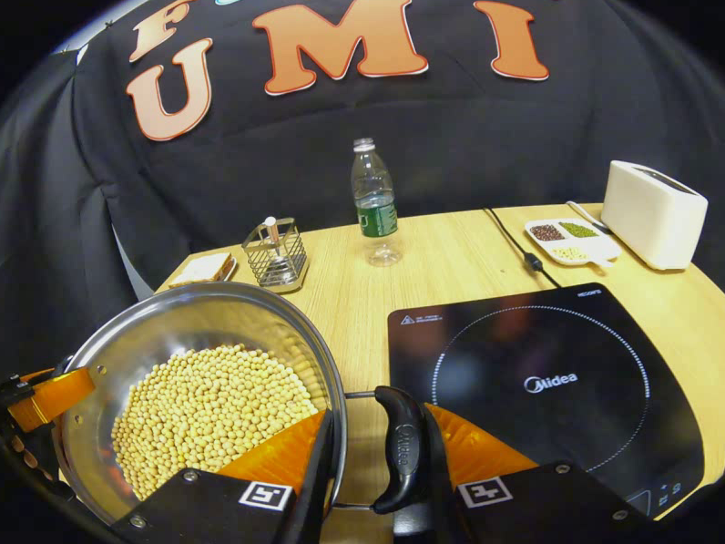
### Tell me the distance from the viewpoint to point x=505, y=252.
46.3 cm

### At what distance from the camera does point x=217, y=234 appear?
76.3 cm

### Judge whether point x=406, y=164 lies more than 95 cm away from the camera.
nope

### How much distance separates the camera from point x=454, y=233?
56.2 cm

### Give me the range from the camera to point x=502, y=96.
51.3 cm

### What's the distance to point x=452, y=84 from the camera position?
51.2 cm

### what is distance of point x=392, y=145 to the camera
61.5 cm

